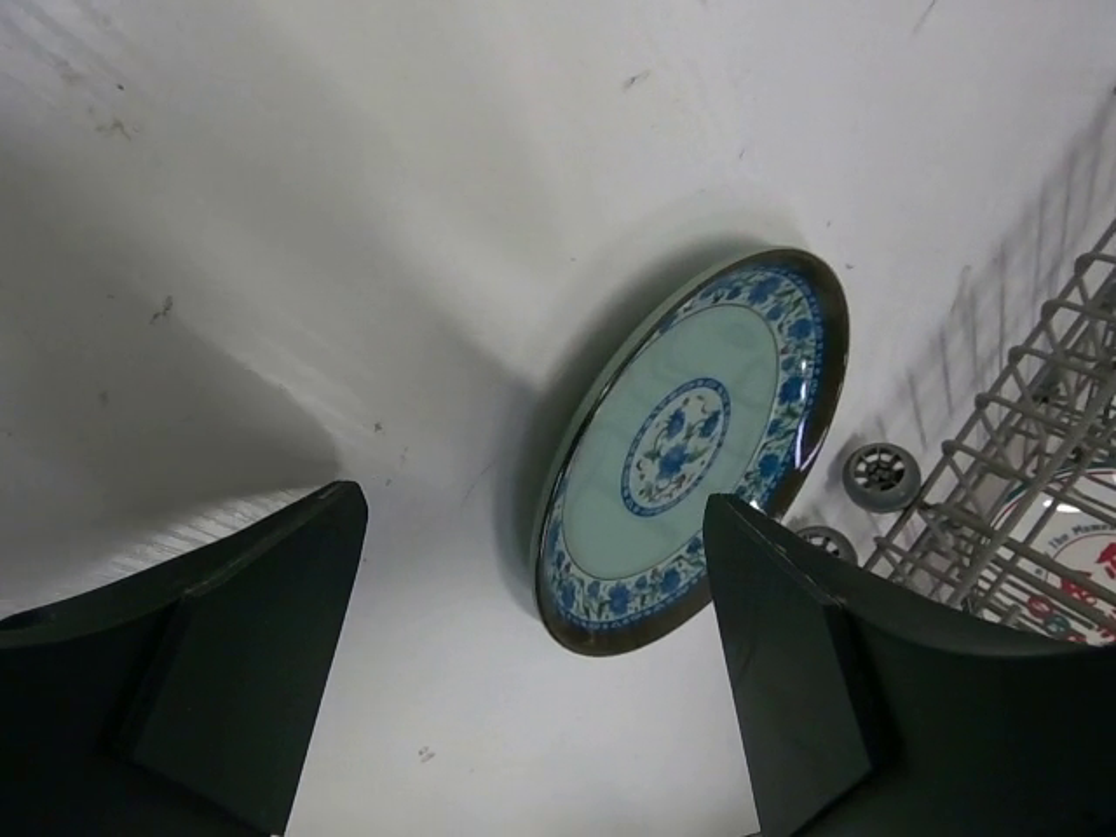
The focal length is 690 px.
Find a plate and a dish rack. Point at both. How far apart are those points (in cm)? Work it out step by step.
Plate: at (715, 401), depth ≈ 23.7 cm
Dish rack: at (1059, 457), depth ≈ 29.2 cm
Offset across the image ≈ 16.3 cm
Depth offset = 29.2 - 23.7 = 5.5 cm
Straight-line distance = √(offset across the image² + depth offset²) = √(16.3² + 5.5²) = 17.2 cm
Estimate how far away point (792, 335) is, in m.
0.244
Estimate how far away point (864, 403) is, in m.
0.338
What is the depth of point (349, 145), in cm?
11.9
